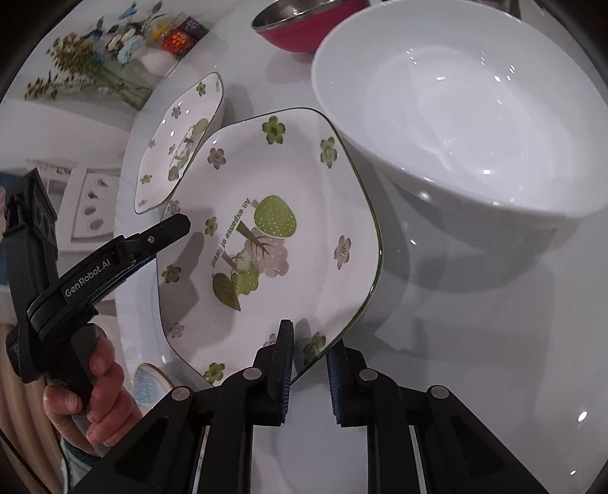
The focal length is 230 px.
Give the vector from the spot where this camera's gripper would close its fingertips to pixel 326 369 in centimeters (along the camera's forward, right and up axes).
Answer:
(1.5, 1.2, -3.1)

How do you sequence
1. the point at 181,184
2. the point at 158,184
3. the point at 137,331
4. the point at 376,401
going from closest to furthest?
the point at 376,401, the point at 181,184, the point at 158,184, the point at 137,331

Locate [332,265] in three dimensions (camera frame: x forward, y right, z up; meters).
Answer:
(0.130, 0.014, 0.001)

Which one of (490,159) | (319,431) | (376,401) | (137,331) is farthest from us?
(137,331)

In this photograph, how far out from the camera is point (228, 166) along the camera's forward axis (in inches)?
6.60

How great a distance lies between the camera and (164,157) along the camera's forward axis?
0.269 m

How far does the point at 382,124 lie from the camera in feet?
0.370

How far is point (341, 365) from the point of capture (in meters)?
0.085

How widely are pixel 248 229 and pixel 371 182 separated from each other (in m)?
0.094

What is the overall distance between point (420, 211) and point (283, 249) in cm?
9.1

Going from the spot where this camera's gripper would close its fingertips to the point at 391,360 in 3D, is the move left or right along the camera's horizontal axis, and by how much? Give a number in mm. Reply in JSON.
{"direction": "right", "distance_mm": 49}

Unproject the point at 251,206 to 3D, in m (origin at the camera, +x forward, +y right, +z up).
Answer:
(0.170, -0.041, 0.047)

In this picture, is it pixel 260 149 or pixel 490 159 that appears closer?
pixel 490 159

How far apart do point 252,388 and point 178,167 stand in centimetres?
28.7

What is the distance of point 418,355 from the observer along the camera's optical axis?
0.118 metres

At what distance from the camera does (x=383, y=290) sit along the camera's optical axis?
13.3 cm

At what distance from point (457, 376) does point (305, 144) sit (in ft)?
0.544

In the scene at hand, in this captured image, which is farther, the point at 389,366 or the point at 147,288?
the point at 147,288

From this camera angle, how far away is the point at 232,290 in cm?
17.5

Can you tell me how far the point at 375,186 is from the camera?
5.49 inches

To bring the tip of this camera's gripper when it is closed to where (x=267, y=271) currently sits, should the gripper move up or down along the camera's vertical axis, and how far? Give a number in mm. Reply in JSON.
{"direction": "up", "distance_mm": 34}

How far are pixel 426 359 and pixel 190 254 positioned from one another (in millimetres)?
198

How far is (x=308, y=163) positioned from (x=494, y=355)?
0.532 feet

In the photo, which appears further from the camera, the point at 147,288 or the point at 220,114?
the point at 147,288

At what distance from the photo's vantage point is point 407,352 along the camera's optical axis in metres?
0.121

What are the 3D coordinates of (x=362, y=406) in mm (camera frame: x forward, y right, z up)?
(67, 19, -46)

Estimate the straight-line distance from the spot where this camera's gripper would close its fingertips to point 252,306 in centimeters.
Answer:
5.5
